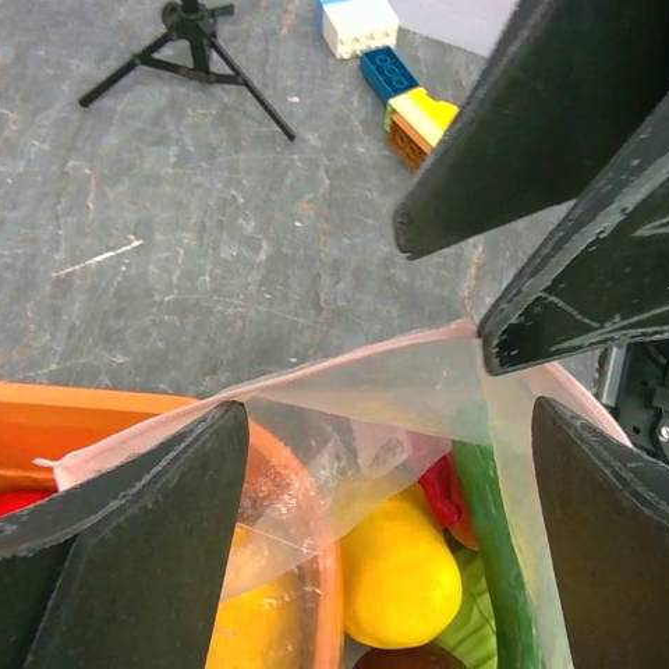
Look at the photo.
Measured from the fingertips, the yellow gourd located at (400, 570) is 4.3 inches away.
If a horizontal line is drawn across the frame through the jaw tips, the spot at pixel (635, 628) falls below it.
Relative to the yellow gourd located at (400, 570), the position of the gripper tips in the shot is higher.
